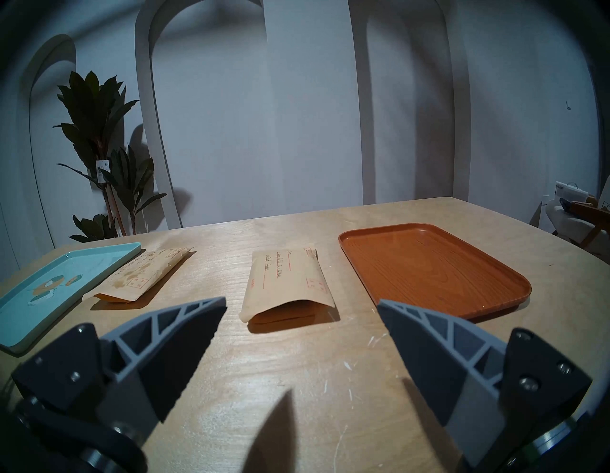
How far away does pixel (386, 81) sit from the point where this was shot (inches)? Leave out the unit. 58.4
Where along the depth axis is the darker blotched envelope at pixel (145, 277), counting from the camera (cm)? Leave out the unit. 29.4
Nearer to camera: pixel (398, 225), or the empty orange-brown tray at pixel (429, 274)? empty orange-brown tray at pixel (429, 274)
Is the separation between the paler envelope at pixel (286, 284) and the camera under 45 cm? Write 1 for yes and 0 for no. 1
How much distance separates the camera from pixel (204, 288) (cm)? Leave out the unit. 29.9
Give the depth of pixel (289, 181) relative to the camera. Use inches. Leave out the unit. 58.2
